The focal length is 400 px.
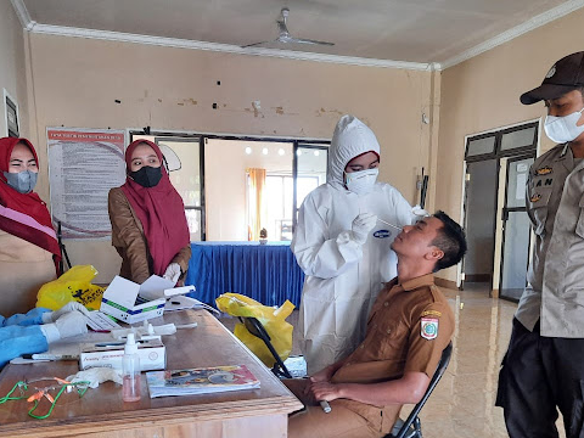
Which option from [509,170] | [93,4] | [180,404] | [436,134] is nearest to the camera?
[180,404]

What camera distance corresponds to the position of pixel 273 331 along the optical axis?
6.15 ft

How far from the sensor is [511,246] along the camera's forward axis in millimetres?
5498

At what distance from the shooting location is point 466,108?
6.01m

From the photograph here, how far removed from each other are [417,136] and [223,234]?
493 cm

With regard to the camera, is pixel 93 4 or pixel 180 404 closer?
pixel 180 404

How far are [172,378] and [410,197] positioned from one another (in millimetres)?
6208

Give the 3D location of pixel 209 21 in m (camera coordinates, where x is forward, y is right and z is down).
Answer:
(4.95, -1.01, -2.44)

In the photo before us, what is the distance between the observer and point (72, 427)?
81cm

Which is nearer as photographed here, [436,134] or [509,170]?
[509,170]

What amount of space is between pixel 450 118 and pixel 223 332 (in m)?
5.95

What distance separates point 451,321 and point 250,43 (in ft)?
17.6

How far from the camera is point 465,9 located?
463 centimetres

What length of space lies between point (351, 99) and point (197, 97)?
7.76 ft

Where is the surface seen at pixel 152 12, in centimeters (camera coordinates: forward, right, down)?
(470, -164, -242)

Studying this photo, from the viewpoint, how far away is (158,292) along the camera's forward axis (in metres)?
1.64

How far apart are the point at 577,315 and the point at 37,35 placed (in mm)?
6174

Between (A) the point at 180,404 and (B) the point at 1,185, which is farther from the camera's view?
(B) the point at 1,185

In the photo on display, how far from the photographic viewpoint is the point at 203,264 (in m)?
4.31

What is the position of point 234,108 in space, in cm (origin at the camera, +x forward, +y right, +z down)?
(581, -84, -160)

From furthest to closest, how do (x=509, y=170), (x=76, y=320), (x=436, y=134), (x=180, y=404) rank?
1. (x=436, y=134)
2. (x=509, y=170)
3. (x=76, y=320)
4. (x=180, y=404)

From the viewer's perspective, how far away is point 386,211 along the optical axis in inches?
67.1

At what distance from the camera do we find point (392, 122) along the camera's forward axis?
654 centimetres
